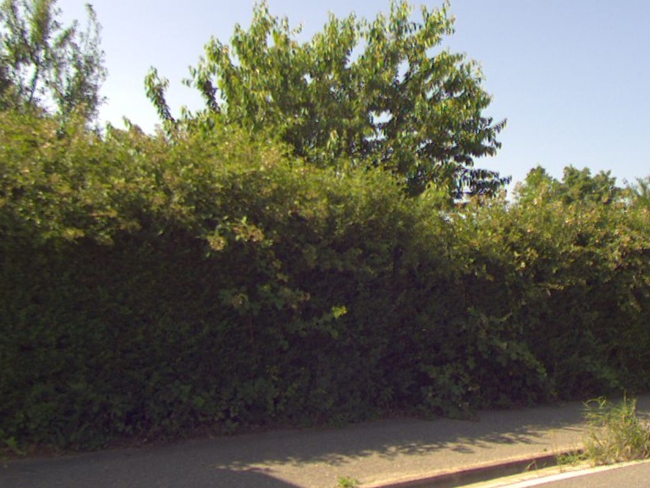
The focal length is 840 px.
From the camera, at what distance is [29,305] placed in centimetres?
788

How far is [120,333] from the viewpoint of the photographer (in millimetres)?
8387

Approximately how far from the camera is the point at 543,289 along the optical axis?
12.2 meters

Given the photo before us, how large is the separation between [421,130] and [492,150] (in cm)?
167

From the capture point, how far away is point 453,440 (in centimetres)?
888

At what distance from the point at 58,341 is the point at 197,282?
5.07ft

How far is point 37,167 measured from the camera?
818 centimetres

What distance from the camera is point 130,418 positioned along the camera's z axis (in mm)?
8631

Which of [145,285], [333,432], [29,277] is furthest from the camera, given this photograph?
[333,432]

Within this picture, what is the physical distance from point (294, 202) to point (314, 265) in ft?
2.46

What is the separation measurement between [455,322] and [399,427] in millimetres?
2086

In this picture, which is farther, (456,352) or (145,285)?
(456,352)

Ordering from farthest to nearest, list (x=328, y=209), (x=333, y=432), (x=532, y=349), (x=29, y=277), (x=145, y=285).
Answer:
(x=532, y=349), (x=328, y=209), (x=333, y=432), (x=145, y=285), (x=29, y=277)

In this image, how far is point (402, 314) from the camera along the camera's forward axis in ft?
35.0

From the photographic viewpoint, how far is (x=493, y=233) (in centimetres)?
1155

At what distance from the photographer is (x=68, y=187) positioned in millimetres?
7740

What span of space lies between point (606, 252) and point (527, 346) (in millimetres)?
2758

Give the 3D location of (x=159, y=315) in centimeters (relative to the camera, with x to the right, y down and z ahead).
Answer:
(-170, 71, 862)

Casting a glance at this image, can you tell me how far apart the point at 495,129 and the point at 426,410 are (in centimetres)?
638

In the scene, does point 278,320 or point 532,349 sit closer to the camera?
point 278,320

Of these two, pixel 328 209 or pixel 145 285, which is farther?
pixel 328 209

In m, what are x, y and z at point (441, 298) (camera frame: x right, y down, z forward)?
(1.56, 0.71, 11.21)

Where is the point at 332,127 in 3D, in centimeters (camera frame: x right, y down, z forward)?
(13, -185, 1420)
